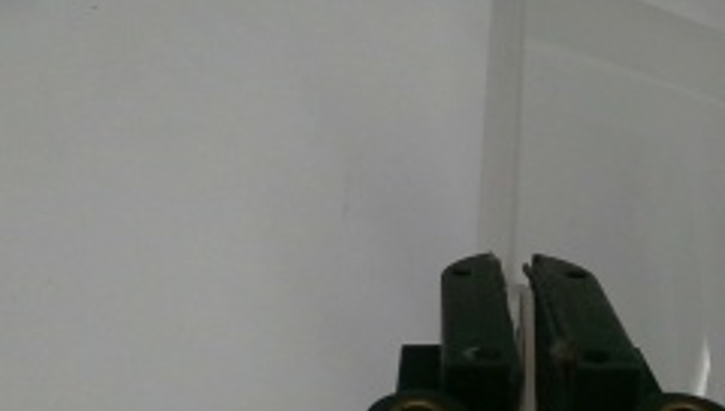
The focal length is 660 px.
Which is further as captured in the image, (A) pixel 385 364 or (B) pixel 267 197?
(B) pixel 267 197

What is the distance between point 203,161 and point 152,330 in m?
0.059

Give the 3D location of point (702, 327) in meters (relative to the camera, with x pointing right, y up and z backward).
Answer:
(0.099, -0.035, -0.178)

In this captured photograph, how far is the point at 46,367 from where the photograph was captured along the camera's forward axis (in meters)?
0.180

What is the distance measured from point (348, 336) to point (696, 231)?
111 mm

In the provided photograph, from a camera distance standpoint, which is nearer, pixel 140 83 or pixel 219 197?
pixel 219 197

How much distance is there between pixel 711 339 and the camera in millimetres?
177

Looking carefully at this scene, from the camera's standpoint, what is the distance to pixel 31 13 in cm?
26.0

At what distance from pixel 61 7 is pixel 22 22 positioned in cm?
1.4

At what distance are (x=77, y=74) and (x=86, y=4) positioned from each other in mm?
36

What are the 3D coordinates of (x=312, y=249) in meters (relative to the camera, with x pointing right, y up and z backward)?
(-0.014, -0.013, -0.199)

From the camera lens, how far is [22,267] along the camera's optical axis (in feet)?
0.648

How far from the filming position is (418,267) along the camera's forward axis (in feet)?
0.638

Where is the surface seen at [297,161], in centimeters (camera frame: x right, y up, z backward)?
(-2.0, 1.4, -21.8)

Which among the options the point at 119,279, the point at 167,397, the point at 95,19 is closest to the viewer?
the point at 167,397

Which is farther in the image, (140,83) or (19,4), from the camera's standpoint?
(19,4)

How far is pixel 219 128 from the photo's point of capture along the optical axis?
0.227 meters

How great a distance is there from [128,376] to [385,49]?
143 mm

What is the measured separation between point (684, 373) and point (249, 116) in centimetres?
16.0

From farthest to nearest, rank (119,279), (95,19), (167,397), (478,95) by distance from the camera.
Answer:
(95,19)
(478,95)
(119,279)
(167,397)

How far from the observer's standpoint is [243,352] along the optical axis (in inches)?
7.10

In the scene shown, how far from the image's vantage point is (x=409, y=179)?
0.701 feet

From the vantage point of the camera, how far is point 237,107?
233mm
